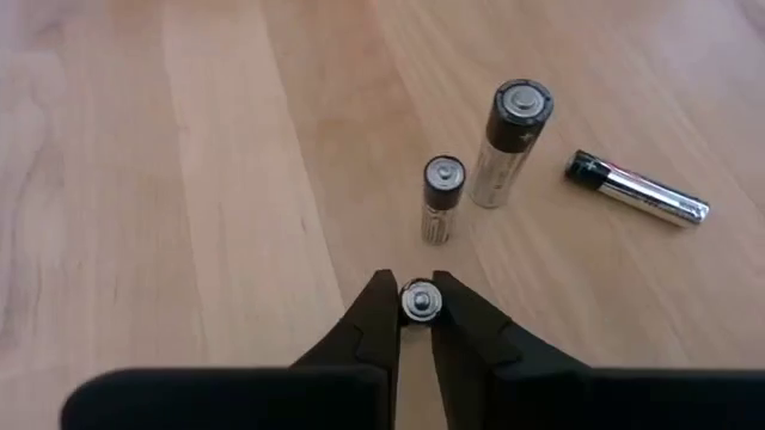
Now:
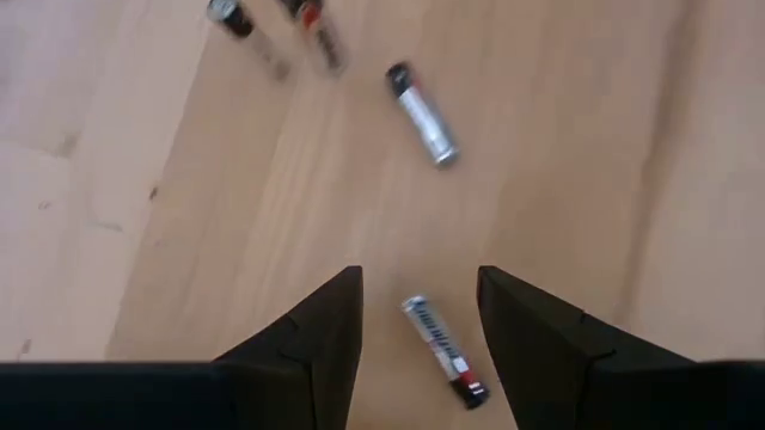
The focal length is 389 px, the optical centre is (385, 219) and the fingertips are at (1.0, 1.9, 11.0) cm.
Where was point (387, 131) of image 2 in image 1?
[593, 224]
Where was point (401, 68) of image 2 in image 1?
[586, 158]
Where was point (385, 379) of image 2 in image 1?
out of view
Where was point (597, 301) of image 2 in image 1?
out of view
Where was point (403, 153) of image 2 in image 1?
[631, 234]
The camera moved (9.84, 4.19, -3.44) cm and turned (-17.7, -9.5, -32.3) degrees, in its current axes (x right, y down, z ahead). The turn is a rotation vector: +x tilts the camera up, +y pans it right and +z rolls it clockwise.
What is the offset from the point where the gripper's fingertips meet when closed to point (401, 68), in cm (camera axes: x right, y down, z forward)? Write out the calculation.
In image 1: (586, 158)
Lens distortion: small
With the camera's turn undone = (586, 158) rotated by (17.7, 9.5, 32.3) degrees = (726, 181)
Parallax in x = 726 - 401 = 325 px
Pixels from centre = 726 - 385 = 341 px
Depth = (focal length * move right - pixels from centre * move ahead) / parallax = (389 * 9.84 - 341 * (-3.44)) / 325 = (3827.76 - (-1173.04)) / 325 = 5000.8 / 325 = 15.4 cm
Right of the camera = (x - centre x) * depth / focal length = (401 - 385) * 15.4 / 389 = 0.6 cm
Down from the camera = (y - centre y) * depth / focal length = (68 - 219) * 15.4 / 389 = -6.0 cm
Offset = (right, down, depth) - fingertips = (0.6, -6.0, 15.4) - (1.0, 1.9, 11.0) = (-0.4, -7.9, 4.4) cm
Would the fingertips close on that exact spot? no
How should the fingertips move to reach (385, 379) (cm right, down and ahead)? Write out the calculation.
In image 1: out of view, so can't triangulate
Depth by eye: about 14.5 cm
Right of the camera = (x - centre x) * depth / focal length = (385 - 385) * 14.5 / 389 = 0.0 cm
Down from the camera = (y - centre y) * depth / focal length = (379 - 219) * 14.5 / 389 = 6.0 cm
Offset = (right, down, depth) - fingertips = (0.0, 6.0, 14.5) - (1.0, 1.9, 11.0) = (-1.0, 4.1, 3.5) cm
Would the fingertips close on that exact spot? no
